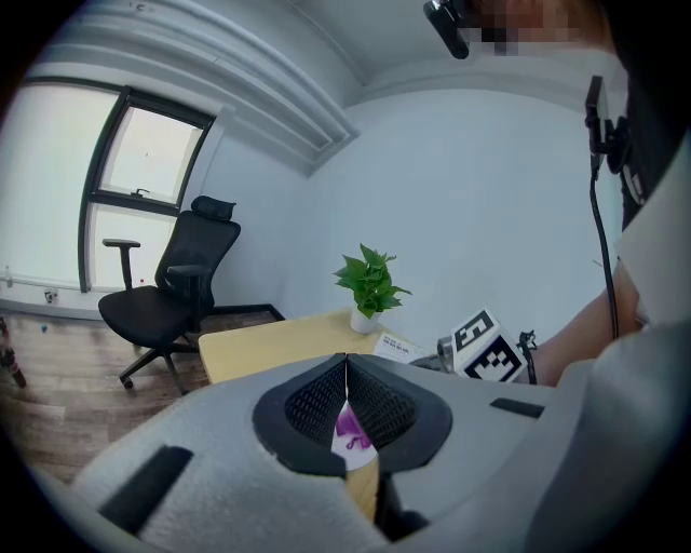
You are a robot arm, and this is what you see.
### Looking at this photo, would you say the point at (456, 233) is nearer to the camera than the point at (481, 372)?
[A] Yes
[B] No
B

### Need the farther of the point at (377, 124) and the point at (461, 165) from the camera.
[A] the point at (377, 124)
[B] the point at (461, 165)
A

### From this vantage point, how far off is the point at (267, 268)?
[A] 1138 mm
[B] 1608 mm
B

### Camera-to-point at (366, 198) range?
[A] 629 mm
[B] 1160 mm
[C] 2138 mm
B

